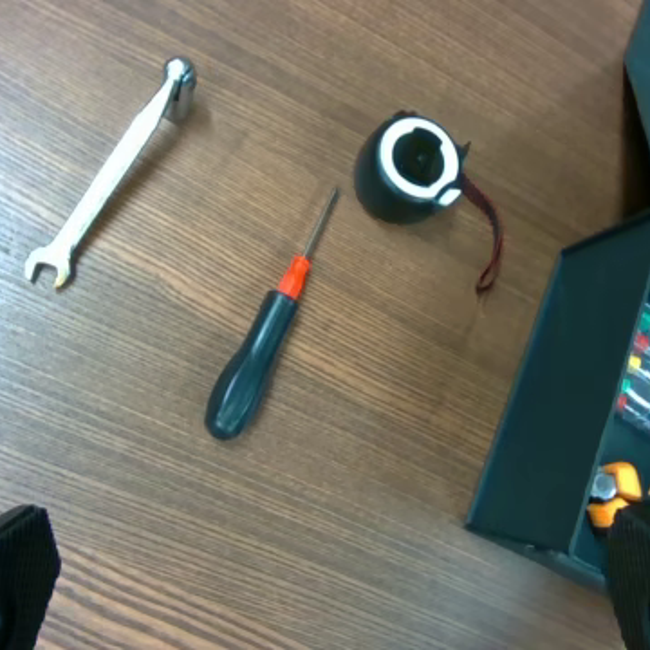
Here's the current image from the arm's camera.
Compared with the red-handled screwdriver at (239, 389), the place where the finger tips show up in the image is lower.
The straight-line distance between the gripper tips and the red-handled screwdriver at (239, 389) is 0.189m.
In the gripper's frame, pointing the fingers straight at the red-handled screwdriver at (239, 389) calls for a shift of 0.045m left and 0.077m down.
